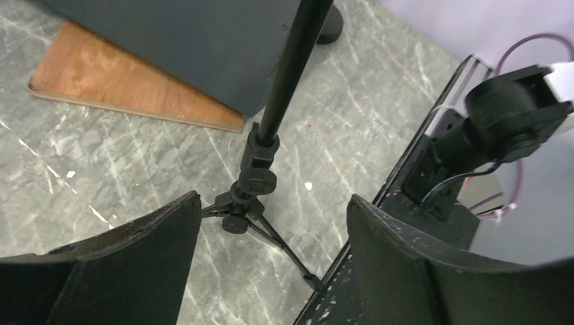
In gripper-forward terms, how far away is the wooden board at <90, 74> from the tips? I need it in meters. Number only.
0.194
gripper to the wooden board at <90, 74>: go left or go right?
left
